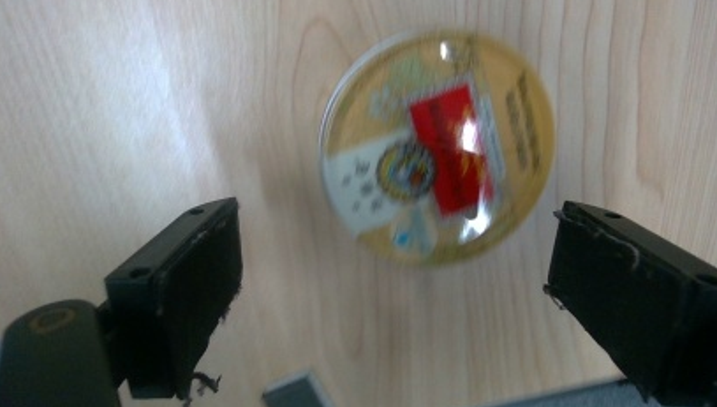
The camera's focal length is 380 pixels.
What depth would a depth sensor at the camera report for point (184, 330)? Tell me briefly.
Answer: It's 0.069 metres away.
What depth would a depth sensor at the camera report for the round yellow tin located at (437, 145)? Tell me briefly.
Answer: It's 0.109 metres away.
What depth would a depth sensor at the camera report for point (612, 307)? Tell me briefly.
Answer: It's 0.075 metres away.
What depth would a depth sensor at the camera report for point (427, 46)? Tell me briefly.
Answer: It's 0.100 metres away.
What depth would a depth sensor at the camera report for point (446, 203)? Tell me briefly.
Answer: It's 0.116 metres away.
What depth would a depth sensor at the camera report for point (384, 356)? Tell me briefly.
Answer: It's 0.162 metres away.
